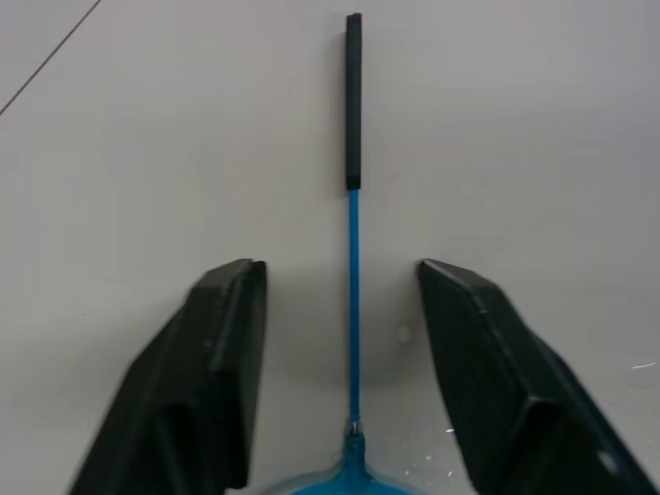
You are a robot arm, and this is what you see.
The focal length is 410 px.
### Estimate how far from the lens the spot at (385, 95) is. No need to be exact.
0.10 m.

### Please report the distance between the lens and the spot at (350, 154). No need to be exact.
0.10 m.

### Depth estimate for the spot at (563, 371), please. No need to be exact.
0.06 m.

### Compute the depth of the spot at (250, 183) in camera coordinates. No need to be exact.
0.10 m.

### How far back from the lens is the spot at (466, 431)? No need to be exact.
0.07 m.

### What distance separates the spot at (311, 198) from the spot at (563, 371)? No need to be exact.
0.07 m.

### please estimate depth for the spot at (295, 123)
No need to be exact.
0.10 m.

